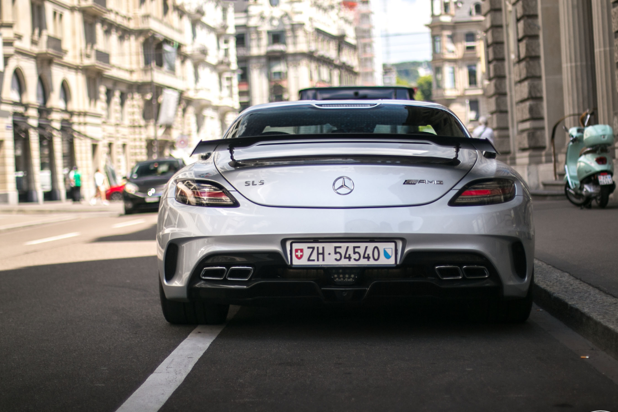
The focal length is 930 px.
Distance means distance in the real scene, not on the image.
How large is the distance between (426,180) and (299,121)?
5.30 feet

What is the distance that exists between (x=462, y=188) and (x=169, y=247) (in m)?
1.68

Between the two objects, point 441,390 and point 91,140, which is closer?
point 441,390

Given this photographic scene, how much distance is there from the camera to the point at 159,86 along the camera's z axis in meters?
61.5

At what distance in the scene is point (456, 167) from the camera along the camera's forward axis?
506cm

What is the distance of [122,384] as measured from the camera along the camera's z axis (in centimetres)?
439

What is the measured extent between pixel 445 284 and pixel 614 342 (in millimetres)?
912

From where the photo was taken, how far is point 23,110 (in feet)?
140

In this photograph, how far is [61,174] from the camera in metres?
46.4

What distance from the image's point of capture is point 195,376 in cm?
450

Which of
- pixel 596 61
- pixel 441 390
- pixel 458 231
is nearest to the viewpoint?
pixel 441 390

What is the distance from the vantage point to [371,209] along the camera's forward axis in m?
4.93

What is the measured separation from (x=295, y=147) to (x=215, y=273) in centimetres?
82

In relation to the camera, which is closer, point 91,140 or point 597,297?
point 597,297

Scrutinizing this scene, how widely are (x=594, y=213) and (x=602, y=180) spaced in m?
0.61

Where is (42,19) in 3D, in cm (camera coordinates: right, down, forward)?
(-1276, -897, 4499)

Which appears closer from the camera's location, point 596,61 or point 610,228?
point 610,228

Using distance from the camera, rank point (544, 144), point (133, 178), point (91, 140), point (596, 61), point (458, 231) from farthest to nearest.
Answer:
point (91, 140) > point (133, 178) > point (544, 144) > point (596, 61) > point (458, 231)

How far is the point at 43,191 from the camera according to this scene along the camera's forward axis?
147ft

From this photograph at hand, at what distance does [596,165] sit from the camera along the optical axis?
43.1 feet

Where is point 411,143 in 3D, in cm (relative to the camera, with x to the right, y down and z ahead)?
(59, -36, 529)

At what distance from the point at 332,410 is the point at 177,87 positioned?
63.0 metres

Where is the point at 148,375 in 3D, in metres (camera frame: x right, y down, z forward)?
(-0.78, 0.82, 4.56)
